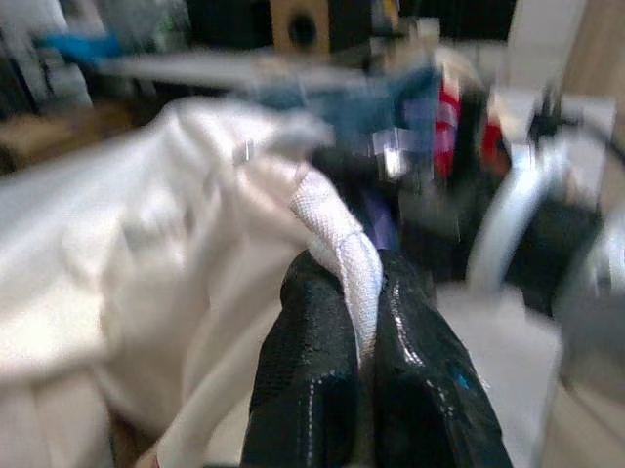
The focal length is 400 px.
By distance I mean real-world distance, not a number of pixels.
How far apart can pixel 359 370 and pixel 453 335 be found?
0.64 inches

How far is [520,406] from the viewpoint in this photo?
27.4cm

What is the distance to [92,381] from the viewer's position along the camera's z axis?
0.699 ft

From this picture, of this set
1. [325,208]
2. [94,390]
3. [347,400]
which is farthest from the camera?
[94,390]

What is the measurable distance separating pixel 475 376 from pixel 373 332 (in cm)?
1.7

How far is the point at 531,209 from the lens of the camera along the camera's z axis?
0.487 ft

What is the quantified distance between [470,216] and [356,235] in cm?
9.2

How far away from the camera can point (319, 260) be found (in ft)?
0.252

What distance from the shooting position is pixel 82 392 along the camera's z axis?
210 millimetres

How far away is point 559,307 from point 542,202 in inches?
1.55

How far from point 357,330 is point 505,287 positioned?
107mm

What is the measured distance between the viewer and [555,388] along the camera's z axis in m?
0.284

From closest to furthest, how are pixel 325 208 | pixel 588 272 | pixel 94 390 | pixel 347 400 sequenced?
pixel 347 400 → pixel 325 208 → pixel 588 272 → pixel 94 390

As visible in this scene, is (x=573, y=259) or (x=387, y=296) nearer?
(x=387, y=296)

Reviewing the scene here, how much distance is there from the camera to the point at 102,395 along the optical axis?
0.698 ft

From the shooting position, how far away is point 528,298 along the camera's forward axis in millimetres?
151

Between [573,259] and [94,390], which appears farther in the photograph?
[94,390]

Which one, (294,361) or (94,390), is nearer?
(294,361)

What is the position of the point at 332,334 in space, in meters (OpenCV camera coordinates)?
(0.003, 0.016, 0.063)

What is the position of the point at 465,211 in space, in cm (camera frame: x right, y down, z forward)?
(5.7, -1.0, 15.2)

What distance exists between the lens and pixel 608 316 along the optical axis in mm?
136

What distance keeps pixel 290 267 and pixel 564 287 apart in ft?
0.376

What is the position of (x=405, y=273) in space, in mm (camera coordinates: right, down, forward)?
(16, 7, 72)
